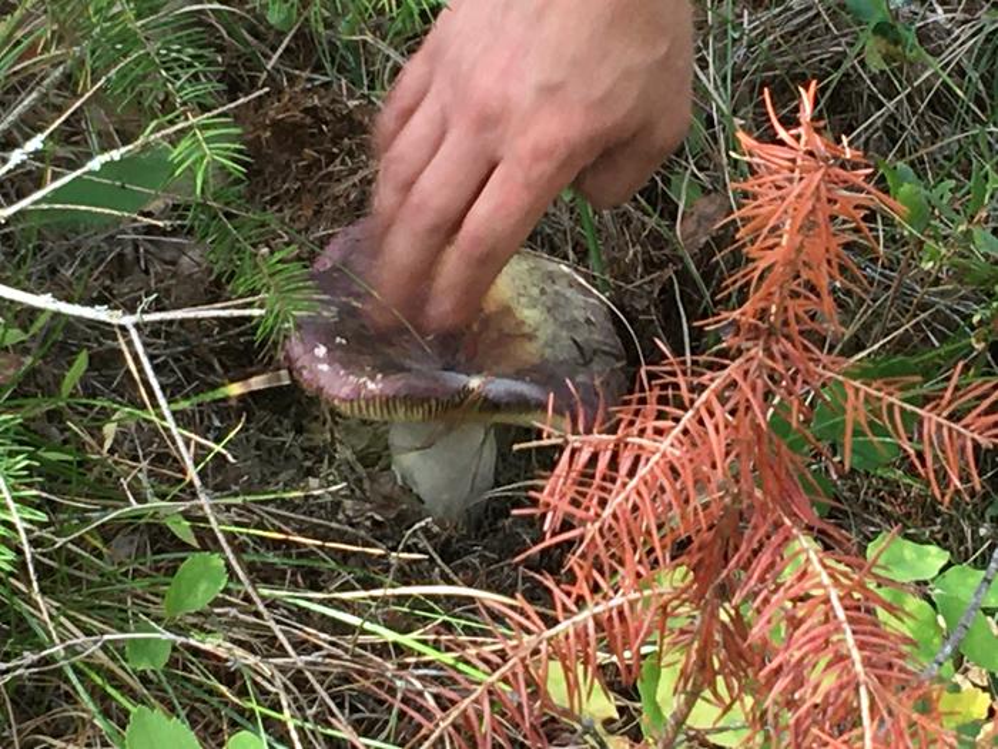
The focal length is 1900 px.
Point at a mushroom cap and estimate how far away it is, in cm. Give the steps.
Pixel: (468, 363)
Edge pixels: (291, 340), (622, 357)
Apparent size = sqrt((622 - 291)^2 + (357 - 340)^2) = 331 px
Real size: about 12.5 cm
Distance = focal length * real size / apparent size = 1900 * 12.5 / 331 = 71.8 cm
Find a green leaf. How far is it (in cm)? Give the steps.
Pixel: (107, 191)
Edge pixels: (34, 223), (170, 164)
Apparent size = sqrt((170 - 34)^2 + (223 - 164)^2) = 148 px
Real size: about 5.8 cm
Distance = focal length * real size / apparent size = 1900 * 5.8 / 148 = 74.5 cm
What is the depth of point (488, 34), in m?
0.658
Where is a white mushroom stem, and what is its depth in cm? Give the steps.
Pixel: (445, 462)
Edge pixels: (388, 440), (492, 482)
Apparent size = sqrt((492 - 388)^2 + (482 - 440)^2) = 112 px
Real size: about 4.6 cm
Distance = focal length * real size / apparent size = 1900 * 4.6 / 112 = 78.0 cm
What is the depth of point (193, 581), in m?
0.648
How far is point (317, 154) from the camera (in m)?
0.868
